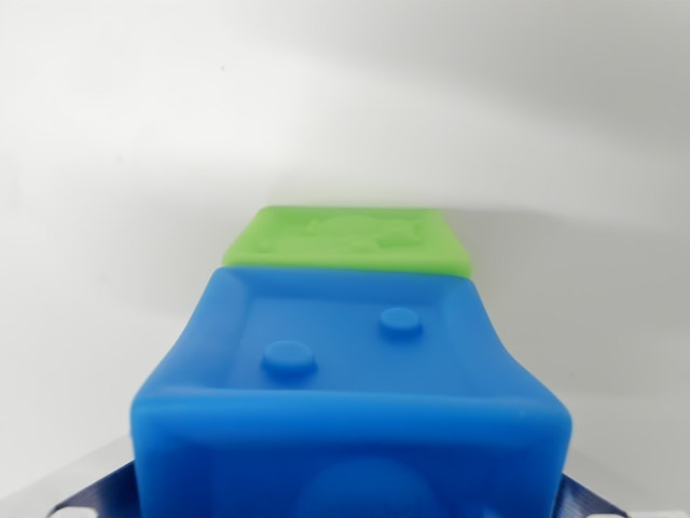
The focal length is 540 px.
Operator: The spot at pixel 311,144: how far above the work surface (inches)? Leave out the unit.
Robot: 0.0
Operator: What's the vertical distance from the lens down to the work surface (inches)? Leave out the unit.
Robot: 6.4
